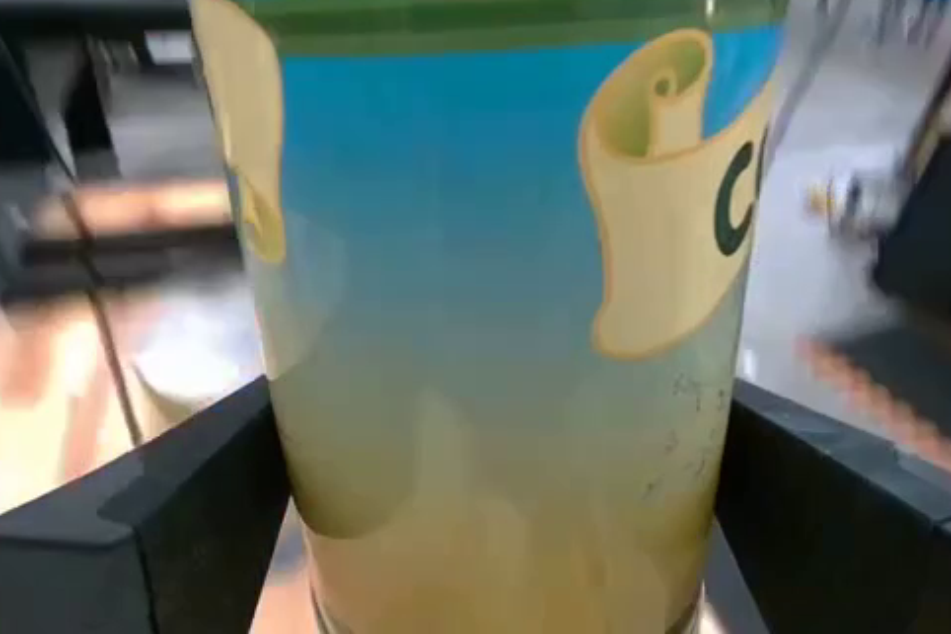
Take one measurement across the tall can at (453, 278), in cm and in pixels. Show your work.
Physical size ≈ 5.4 cm
Edge pixels: (253, 278), (742, 278)
Size in the image = 742 - 253 = 489 px
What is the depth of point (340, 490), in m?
0.076
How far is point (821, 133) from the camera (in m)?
3.150
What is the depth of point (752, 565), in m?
0.087
